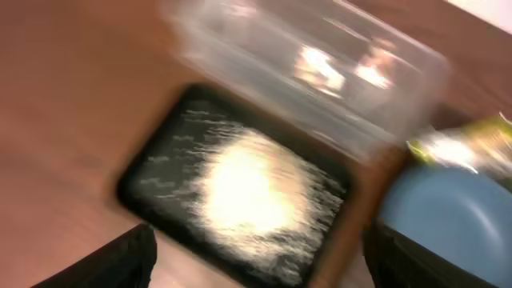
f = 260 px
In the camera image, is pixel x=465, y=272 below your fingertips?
Yes.
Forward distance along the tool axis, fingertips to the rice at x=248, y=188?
22.3cm.
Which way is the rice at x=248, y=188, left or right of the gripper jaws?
Left.
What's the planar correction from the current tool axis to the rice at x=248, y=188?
1.3cm to the left; 13.8cm down.
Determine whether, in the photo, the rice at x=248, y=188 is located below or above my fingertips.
Above.
